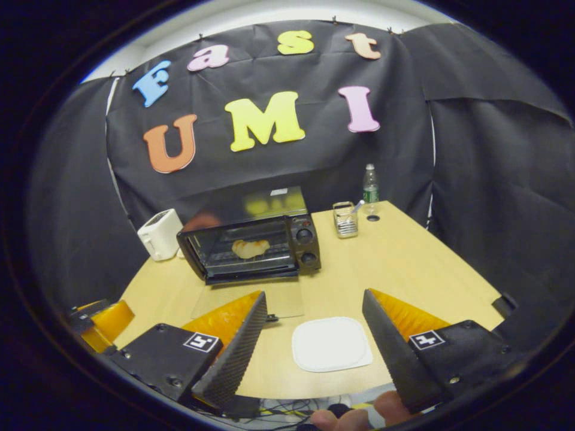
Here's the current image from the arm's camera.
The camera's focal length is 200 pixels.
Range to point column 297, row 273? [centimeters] Its depth is about 46.7 cm.
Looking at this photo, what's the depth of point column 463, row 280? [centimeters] Looks like 28.7 cm.
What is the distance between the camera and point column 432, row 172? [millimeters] Looks like 869 mm.
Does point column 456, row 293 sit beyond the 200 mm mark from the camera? yes
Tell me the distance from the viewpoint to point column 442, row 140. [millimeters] It's about 708 mm away.
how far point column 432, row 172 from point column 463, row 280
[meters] Around 0.874 m, point to point.
